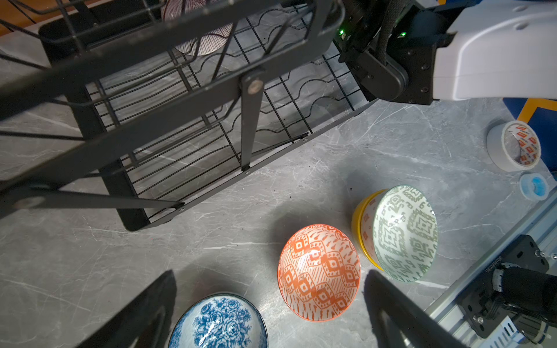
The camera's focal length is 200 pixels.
[request] In this photo, is the gripper on the right or the left side of the yellow bowl near (x=360, y=209)?
[reply] Left.
[request] To be placed on the blue-white floral bowl near (x=221, y=322), does the yellow bowl near (x=360, y=209) have to go down or up in the frame?
[reply] Down.
[request] Going by the photo, to move the blue-white floral bowl near (x=221, y=322) to where the yellow bowl near (x=360, y=209) is, would you go right or left?
[reply] Right.
[request] gripper goes 30 cm forward, fingertips past the yellow bowl near (x=360, y=209)?
[reply] Yes.
